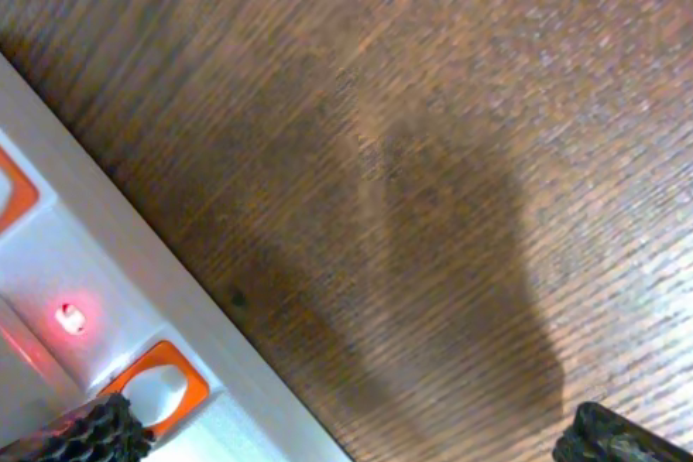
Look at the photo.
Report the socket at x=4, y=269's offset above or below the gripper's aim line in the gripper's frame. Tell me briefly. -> The gripper should go 29 mm up.
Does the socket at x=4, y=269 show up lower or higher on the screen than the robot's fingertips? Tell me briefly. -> In the picture, the socket at x=4, y=269 appears higher than the robot's fingertips.
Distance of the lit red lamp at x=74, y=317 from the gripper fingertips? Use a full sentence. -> Right now, the lit red lamp at x=74, y=317 is 63 mm from the gripper tips.
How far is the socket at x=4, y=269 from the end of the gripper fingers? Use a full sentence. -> The separation between the fingertips and the socket at x=4, y=269 measures 79 mm.
